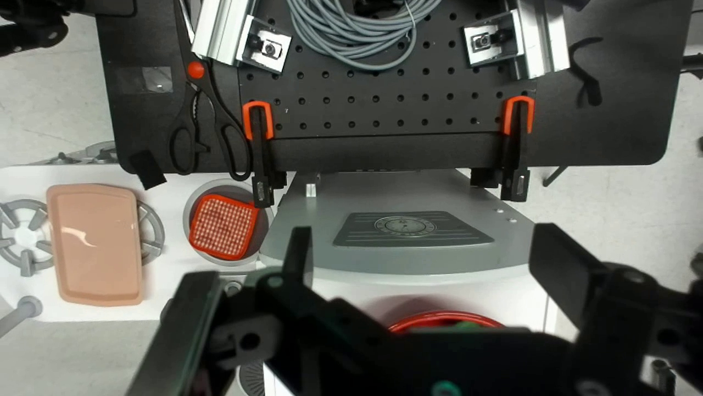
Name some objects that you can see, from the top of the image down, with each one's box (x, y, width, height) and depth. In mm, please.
- black scissors: [169, 0, 83, 181], 406 mm
- gray cable coil: [287, 0, 155, 71], 384 mm
- black perforated board: [239, 0, 297, 139], 411 mm
- metal bracket: [464, 0, 106, 79], 362 mm
- metal bracket: [191, 0, 101, 73], 359 mm
- black perforated board: [96, 0, 597, 173], 421 mm
- black orange clamp: [500, 96, 35, 106], 406 mm
- black orange clamp: [243, 101, 44, 107], 398 mm
- red square basket: [188, 194, 71, 67], 736 mm

